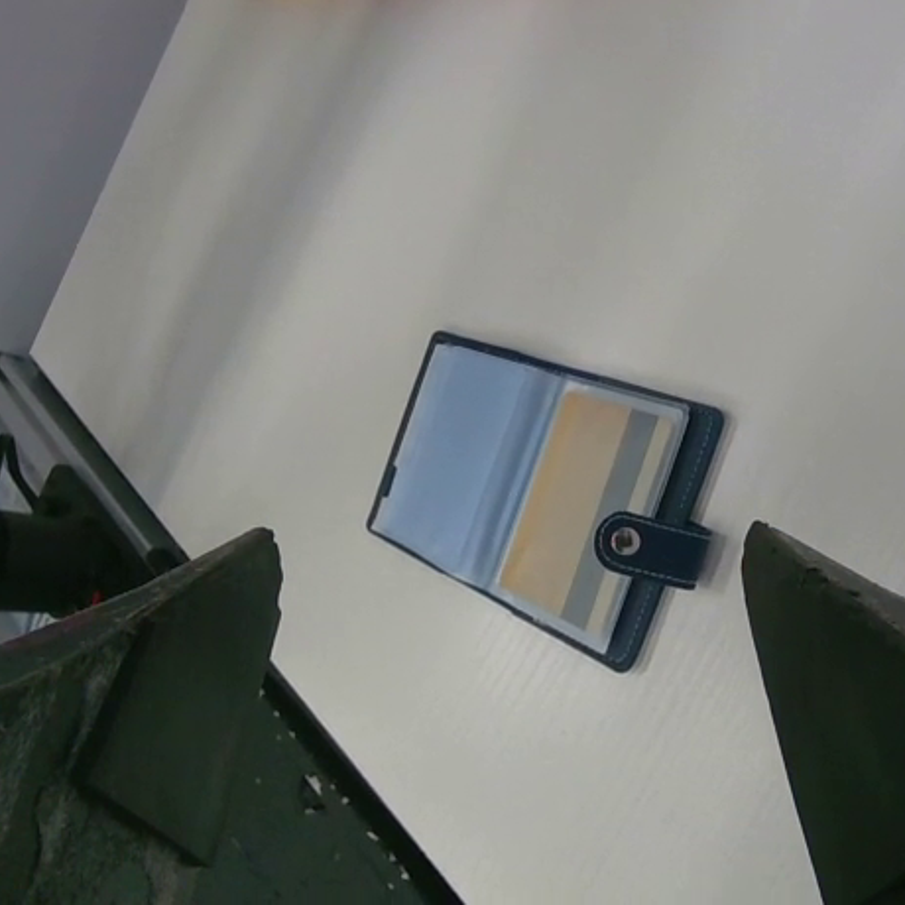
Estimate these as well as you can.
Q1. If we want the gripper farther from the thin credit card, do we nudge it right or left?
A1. Left

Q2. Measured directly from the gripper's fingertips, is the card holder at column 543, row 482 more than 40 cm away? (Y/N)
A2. N

